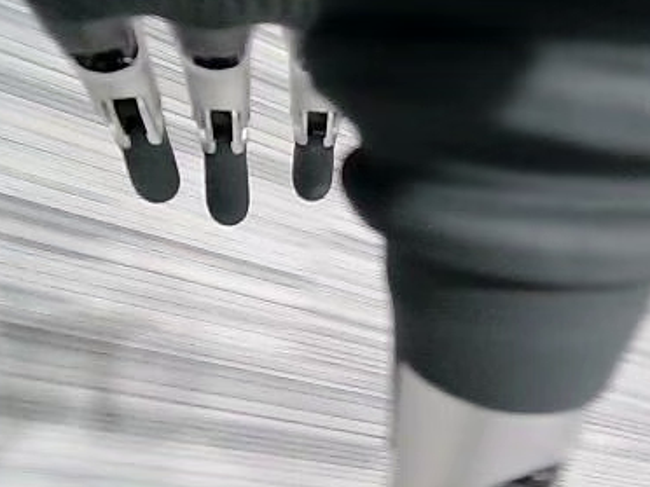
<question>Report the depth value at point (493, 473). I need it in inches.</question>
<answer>About 3 in.</answer>
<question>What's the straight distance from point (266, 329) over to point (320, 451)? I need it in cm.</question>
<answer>About 15 cm.</answer>
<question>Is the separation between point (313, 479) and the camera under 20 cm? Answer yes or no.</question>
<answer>No.</answer>
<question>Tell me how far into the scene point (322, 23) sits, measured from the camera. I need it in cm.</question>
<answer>About 6 cm.</answer>
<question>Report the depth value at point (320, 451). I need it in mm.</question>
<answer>About 575 mm.</answer>
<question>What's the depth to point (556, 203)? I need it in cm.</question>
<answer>About 6 cm.</answer>
